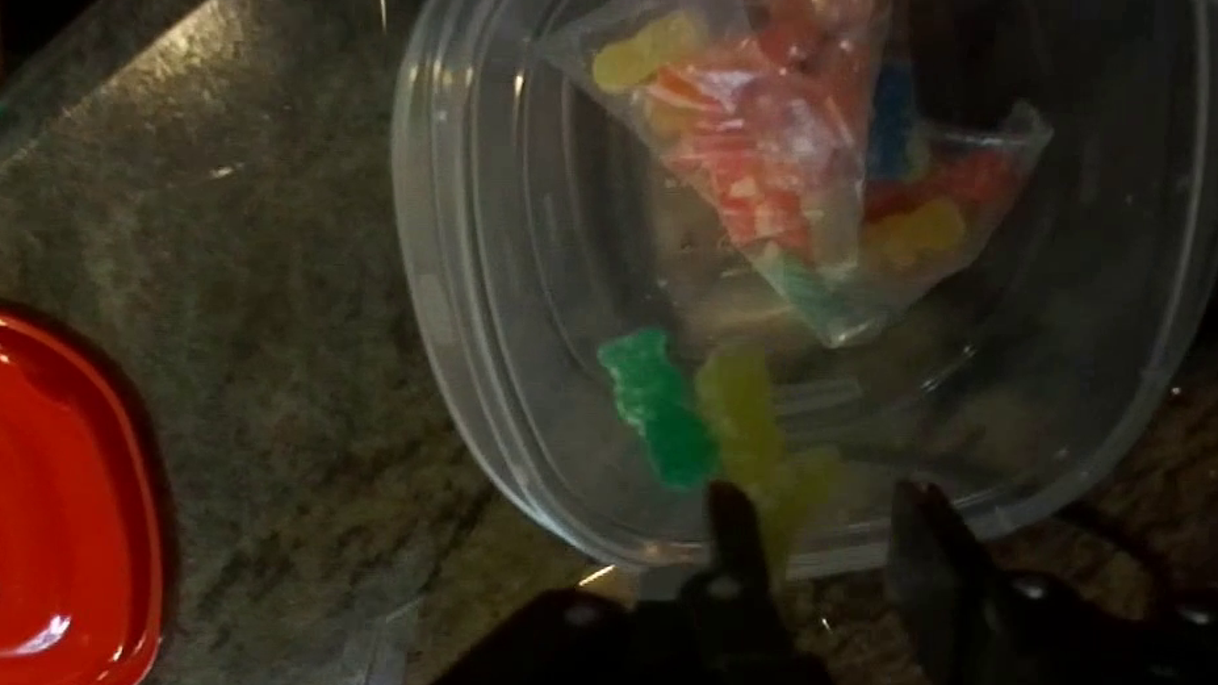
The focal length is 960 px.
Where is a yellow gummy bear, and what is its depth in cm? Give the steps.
Location: (670, 38)
Edges: (594, 79), (702, 22)
Size in pixels = √((702 − 594)² + (79 − 22)²) = 122 px
Real size ≈ 2.7 cm
Distance from the camera = focal length × real size / size in pixels = 960 × 2.7 / 122 = 21.2 cm
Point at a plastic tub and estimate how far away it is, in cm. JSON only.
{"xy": [997, 396], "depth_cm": 31.0}
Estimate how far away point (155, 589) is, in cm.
32.0
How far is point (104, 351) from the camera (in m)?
0.28
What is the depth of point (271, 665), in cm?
34.6
